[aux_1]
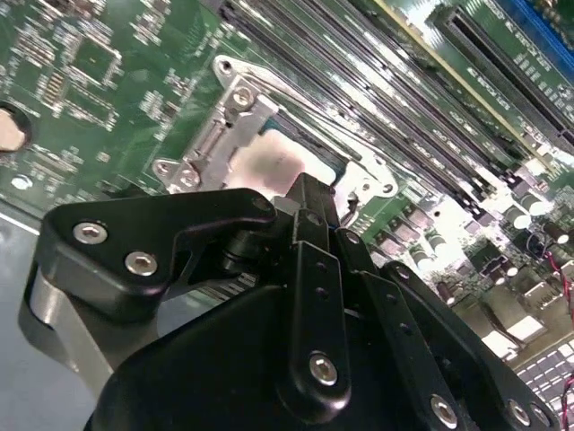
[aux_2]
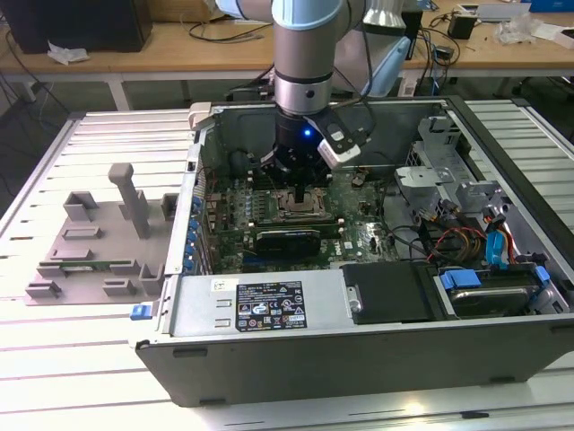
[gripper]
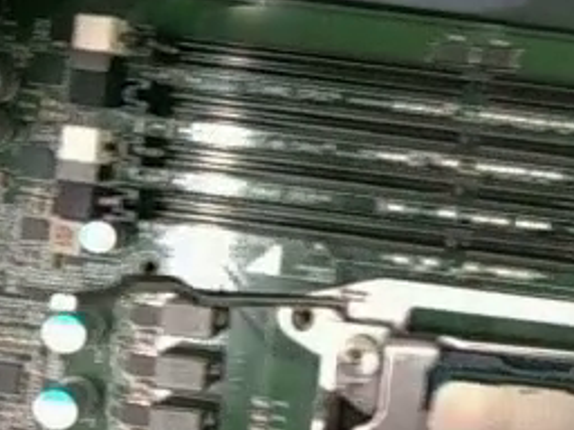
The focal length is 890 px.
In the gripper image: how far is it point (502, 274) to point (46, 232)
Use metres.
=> 0.093 m
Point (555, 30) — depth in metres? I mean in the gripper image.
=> 0.172 m
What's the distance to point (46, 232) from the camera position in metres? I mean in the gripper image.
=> 0.192 m
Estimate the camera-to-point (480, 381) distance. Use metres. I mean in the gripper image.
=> 0.170 m
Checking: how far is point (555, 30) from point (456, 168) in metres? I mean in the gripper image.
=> 0.034 m
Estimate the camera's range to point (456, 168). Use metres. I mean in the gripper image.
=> 0.175 m
